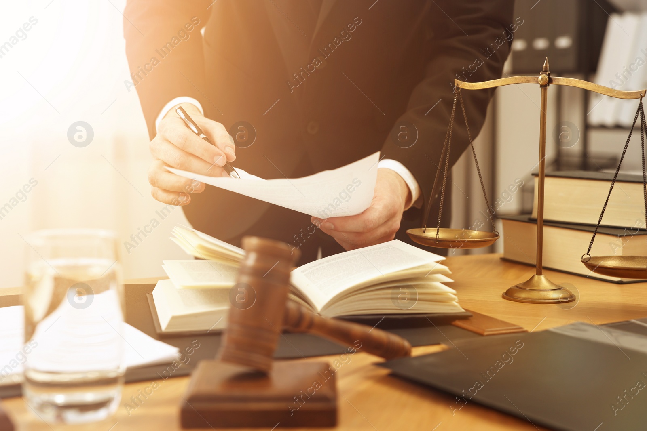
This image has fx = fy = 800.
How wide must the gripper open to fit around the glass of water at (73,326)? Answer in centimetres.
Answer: Around 7.0cm across.
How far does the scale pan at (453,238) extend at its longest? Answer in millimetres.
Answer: I make the scale pan at (453,238) about 105mm.
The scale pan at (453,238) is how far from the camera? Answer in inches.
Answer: 36.6in.
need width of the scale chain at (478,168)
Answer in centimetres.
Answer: 0.3cm
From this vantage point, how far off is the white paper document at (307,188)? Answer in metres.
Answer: Around 0.831m.
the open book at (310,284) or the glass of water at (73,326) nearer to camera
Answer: The glass of water is closer to the camera.
